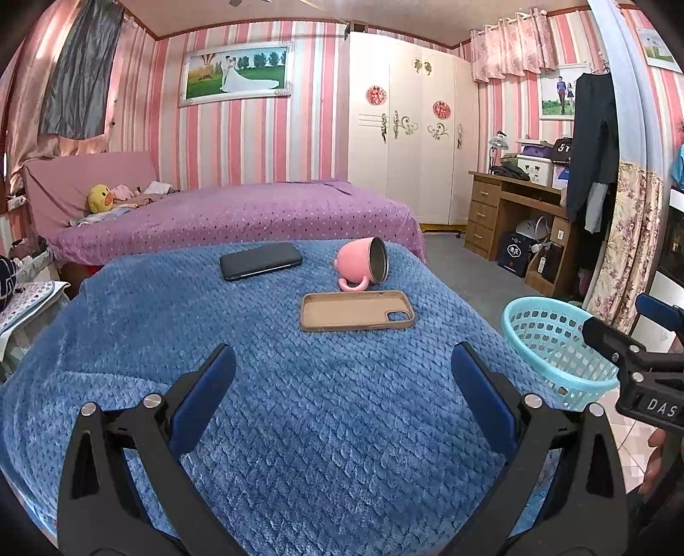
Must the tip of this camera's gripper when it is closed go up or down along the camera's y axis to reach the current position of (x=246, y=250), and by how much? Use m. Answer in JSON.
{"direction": "up", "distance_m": 0.077}

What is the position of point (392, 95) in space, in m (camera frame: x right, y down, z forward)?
(0.498, -1.746, 2.155)

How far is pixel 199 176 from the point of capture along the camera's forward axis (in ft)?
8.498

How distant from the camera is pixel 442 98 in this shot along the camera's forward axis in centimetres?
224.7

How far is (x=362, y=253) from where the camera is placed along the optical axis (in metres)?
0.404

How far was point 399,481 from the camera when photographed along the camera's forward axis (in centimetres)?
14.6

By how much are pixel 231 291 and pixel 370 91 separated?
2.486 meters

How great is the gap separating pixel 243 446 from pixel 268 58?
3354 millimetres

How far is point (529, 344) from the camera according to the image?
16.09 inches

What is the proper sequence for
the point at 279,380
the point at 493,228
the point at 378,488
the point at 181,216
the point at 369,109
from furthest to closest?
the point at 369,109 → the point at 493,228 → the point at 181,216 → the point at 279,380 → the point at 378,488

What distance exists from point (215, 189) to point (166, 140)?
3.815 ft

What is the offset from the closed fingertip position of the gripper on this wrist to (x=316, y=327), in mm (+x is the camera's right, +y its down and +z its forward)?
(-30, 32, 185)

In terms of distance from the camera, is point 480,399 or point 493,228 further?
point 493,228

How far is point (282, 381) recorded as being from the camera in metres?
0.239

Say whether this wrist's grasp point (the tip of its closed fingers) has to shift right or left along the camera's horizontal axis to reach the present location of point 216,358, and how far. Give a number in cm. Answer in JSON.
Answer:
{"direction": "left", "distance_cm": 4.8}

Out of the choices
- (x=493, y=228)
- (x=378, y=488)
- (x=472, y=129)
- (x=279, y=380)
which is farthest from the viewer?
(x=472, y=129)

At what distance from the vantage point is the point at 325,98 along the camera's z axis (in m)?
2.552

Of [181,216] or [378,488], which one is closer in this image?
[378,488]

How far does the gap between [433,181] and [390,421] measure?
9.174 ft

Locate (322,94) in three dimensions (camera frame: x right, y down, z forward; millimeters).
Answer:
(-225, -2033, 2528)

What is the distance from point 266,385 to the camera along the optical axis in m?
0.231

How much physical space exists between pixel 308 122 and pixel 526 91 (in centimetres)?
242.2

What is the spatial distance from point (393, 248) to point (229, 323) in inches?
14.64

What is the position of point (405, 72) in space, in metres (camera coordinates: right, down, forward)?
(0.645, -2.039, 2.072)

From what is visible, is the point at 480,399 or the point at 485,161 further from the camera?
the point at 485,161

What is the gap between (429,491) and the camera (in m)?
0.133

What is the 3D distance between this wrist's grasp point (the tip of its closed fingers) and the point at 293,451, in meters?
0.117
